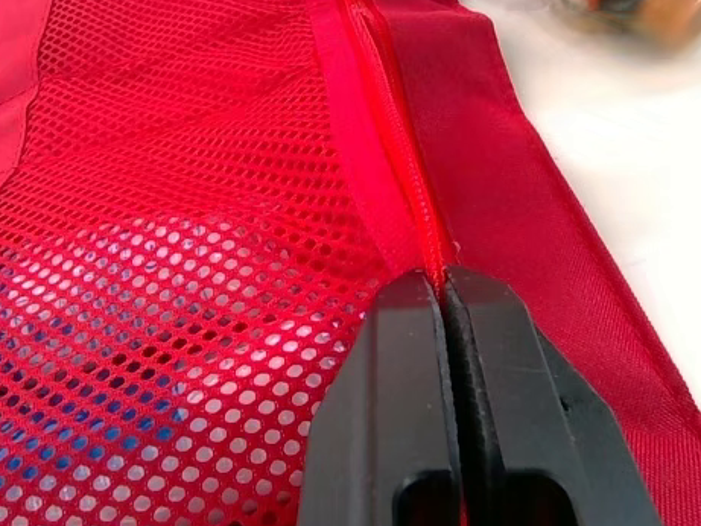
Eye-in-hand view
The depth of the spot at pixel (282, 230) is 0.123 m.
The distance between the lens and the spot at pixel (332, 262) is 0.115 m.
In this image, the depth of the spot at pixel (140, 427) is roughly 0.104 m.
The distance between the lens and the spot at pixel (35, 139) is 0.172 m.
